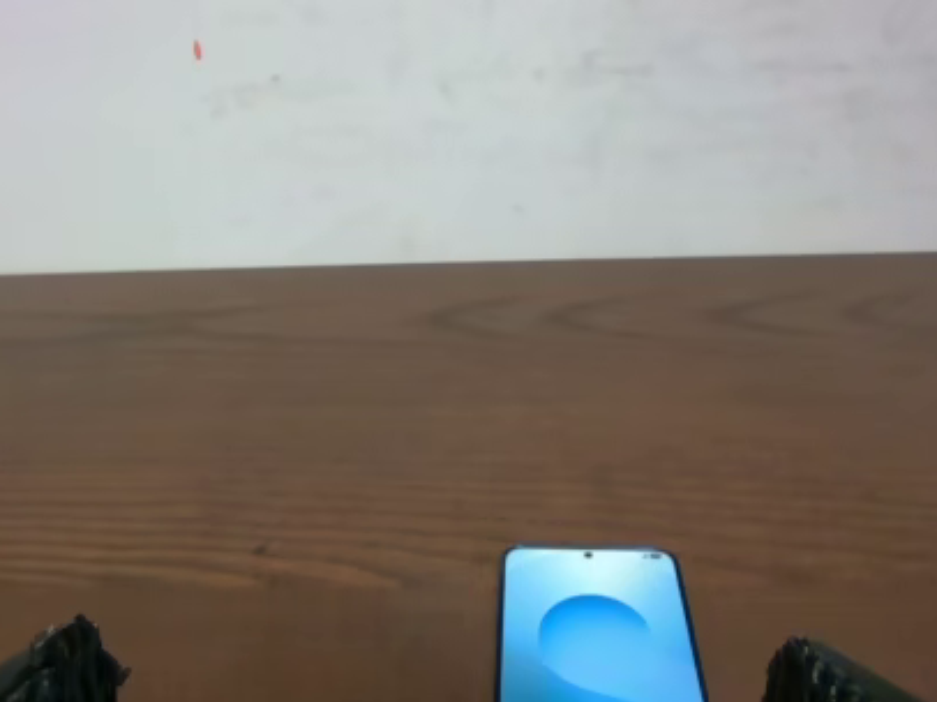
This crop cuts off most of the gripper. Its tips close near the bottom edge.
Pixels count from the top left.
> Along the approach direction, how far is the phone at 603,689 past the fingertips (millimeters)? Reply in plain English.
In the pointing direction, the distance still to close between the jaws and the phone at 603,689 is 128 millimeters.
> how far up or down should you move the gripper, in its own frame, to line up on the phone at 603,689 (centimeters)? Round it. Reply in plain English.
The up/down move of the end effector in its own frame that lines it up with the phone at 603,689 is 13 centimeters down.
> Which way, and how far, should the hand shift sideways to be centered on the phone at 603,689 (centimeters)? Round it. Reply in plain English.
The left-right offset of the phone at 603,689 with respect to the end effector is 6 centimeters right.
